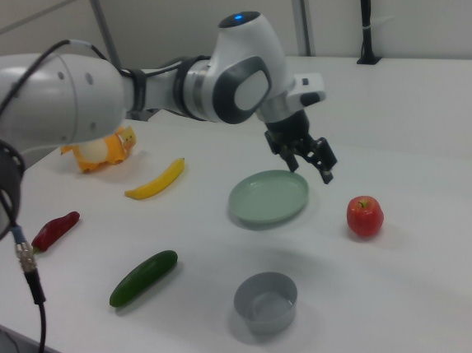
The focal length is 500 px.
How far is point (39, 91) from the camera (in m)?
0.537
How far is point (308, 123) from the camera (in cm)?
88.8
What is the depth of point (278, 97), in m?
0.815
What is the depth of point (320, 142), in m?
0.868
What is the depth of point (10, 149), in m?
0.513
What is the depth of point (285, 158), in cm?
98.4
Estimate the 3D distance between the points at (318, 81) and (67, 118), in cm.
42.5
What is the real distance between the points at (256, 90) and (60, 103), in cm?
29.6
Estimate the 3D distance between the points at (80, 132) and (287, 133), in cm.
38.4
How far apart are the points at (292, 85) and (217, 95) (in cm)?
15.6
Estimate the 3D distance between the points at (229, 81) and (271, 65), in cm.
9.2
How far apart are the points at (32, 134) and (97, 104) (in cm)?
7.7
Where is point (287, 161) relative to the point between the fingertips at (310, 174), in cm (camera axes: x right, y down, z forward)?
-4.6, -2.6, 1.0
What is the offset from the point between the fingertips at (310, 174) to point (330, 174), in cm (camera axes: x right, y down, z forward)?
3.2, -0.3, -5.1
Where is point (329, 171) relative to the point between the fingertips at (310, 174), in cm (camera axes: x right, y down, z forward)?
3.0, -0.7, -5.4
